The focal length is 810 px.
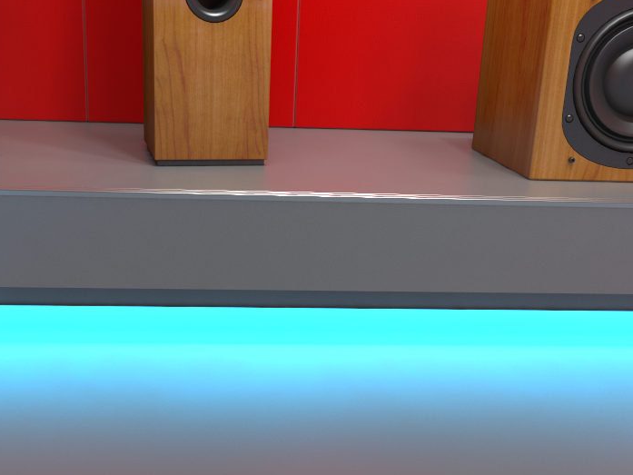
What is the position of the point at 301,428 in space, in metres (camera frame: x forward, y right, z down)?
(1.04, -0.02, 0.25)

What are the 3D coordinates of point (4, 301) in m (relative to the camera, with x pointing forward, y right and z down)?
(1.42, -0.56, 0.11)

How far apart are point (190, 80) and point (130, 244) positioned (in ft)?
1.11

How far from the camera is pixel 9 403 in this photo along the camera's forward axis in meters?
1.06

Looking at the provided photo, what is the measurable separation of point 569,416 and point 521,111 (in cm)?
61

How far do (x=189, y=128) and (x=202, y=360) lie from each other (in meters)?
0.42

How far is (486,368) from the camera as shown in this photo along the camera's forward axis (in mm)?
1259

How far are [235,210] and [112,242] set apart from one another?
0.64 feet

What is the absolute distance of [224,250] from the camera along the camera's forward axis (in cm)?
124

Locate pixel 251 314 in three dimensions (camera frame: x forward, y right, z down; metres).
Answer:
(1.43, -0.12, 0.14)

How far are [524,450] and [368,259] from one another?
388 mm

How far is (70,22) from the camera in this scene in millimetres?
1868

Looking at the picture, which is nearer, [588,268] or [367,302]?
[588,268]

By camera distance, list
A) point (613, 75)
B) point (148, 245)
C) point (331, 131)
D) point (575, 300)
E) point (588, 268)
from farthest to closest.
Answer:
point (331, 131), point (575, 300), point (613, 75), point (588, 268), point (148, 245)

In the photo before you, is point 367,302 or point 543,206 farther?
point 367,302

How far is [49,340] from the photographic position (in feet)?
4.18

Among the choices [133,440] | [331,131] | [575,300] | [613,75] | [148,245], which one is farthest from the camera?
[331,131]

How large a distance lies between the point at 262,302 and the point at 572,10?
0.73 metres

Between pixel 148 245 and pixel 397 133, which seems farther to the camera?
pixel 397 133

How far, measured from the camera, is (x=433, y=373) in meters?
1.23

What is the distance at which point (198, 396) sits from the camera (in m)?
1.11

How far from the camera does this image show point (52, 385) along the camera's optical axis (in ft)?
3.67

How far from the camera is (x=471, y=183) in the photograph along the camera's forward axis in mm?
1392
